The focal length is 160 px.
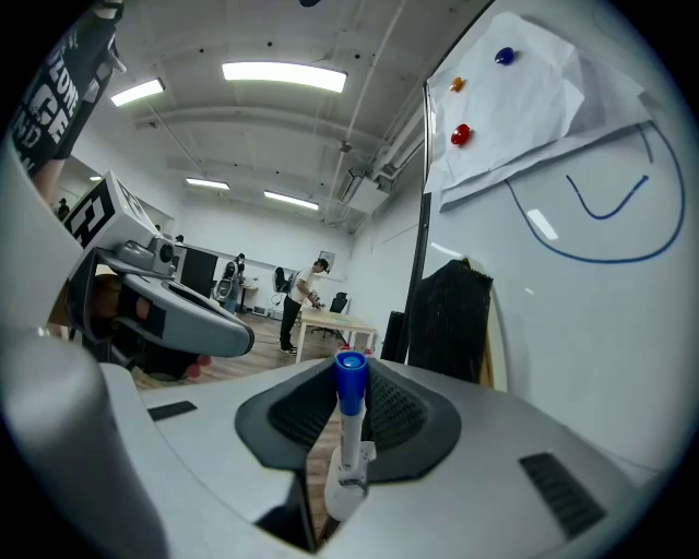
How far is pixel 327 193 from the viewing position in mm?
3604

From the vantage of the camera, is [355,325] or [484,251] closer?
[484,251]

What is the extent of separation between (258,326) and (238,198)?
137.85 inches

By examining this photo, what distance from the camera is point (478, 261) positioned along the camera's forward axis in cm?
11.4

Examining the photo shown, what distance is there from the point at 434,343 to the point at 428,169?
0.244 metres

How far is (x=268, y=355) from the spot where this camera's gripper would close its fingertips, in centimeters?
272.5

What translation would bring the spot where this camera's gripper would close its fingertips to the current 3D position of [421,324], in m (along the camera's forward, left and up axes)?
(0.000, -0.055, 0.020)

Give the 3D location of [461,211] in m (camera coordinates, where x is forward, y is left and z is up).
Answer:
(0.140, -0.109, 0.066)

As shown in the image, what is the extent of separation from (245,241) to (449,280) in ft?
16.202

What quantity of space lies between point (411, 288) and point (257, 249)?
4687 mm

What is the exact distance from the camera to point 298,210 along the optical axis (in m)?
4.182

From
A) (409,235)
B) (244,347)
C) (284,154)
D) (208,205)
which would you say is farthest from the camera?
(208,205)

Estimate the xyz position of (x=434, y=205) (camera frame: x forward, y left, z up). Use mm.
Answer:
(186, -103, 91)

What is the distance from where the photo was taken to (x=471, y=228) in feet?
0.414

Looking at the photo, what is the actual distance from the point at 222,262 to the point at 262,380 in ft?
16.936

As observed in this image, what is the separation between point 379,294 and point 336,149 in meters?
2.562

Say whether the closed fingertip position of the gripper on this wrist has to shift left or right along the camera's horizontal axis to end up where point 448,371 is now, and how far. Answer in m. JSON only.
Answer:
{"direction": "right", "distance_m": 0.055}

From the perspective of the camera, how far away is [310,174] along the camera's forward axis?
316.3cm

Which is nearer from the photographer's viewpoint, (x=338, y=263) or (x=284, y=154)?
(x=284, y=154)

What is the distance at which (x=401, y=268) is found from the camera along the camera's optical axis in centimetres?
208.6

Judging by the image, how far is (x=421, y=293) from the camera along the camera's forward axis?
0.121m

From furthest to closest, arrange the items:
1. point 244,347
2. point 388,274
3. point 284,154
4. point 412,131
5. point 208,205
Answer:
point 208,205, point 284,154, point 388,274, point 412,131, point 244,347

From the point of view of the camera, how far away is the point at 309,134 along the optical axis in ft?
6.611

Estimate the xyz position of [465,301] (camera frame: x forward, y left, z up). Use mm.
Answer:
(75, -59, -13)

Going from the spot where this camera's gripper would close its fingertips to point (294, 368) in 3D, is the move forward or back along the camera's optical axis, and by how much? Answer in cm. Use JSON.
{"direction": "back", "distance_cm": 2.3}

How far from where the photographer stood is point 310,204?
135.35 inches

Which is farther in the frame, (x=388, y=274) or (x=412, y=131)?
(x=388, y=274)
